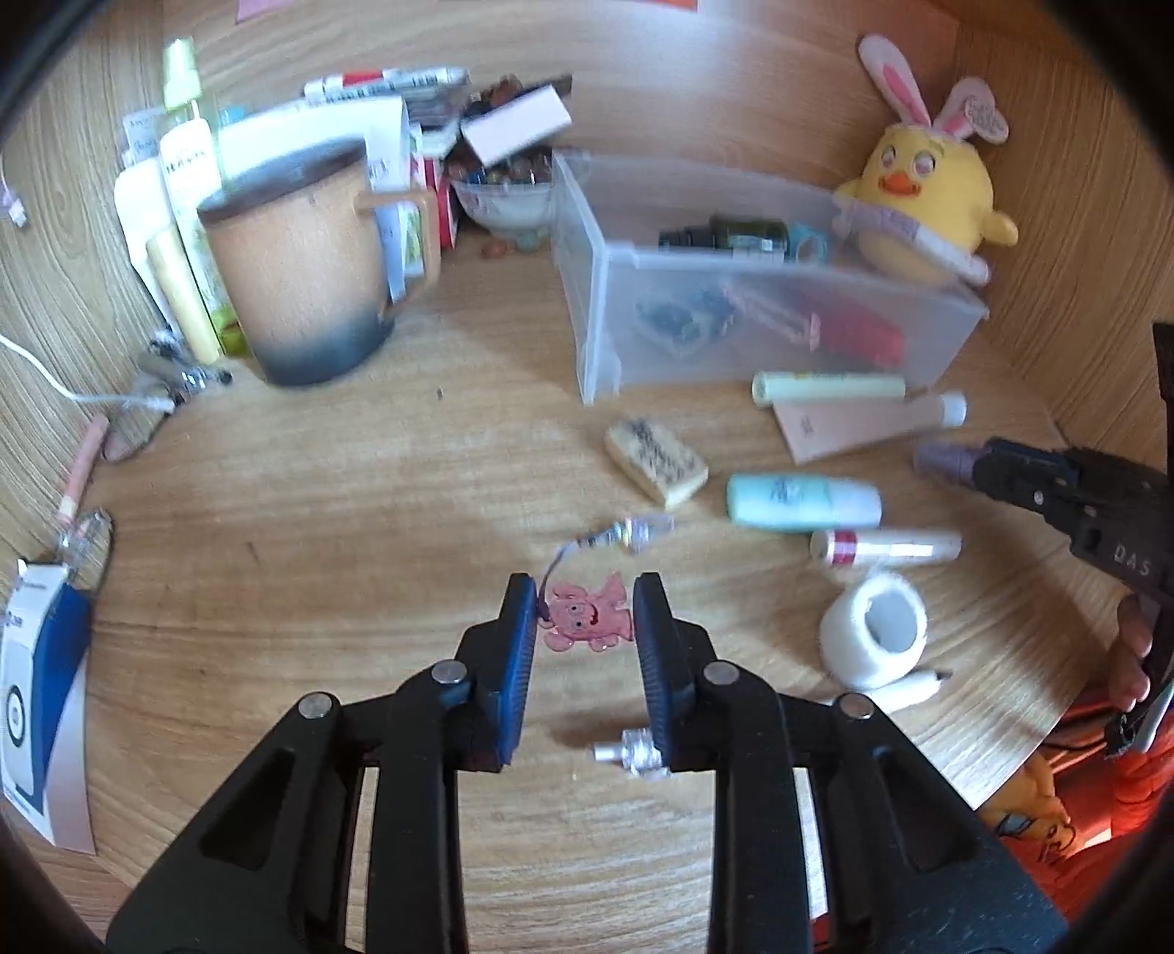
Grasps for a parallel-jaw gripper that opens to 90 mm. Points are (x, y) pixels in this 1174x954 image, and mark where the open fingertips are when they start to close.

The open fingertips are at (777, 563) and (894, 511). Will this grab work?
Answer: Yes

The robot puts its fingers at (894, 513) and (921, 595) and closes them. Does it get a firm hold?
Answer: Yes

